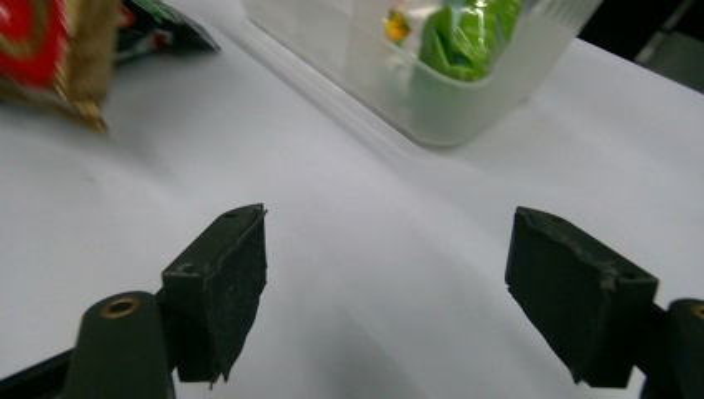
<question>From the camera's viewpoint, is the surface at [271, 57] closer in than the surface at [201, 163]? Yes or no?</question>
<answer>No.</answer>
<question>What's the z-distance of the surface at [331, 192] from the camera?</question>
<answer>That's 18.8 centimetres.</answer>
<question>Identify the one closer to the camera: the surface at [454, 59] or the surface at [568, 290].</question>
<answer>The surface at [568, 290] is the nearer one.</answer>
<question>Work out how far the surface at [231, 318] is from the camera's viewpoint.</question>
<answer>About 7.4 centimetres.</answer>
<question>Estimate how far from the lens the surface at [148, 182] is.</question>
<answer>It's about 17.8 centimetres away.</answer>
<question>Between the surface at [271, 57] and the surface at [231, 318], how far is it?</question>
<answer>Roughly 22.9 centimetres in a straight line.</answer>
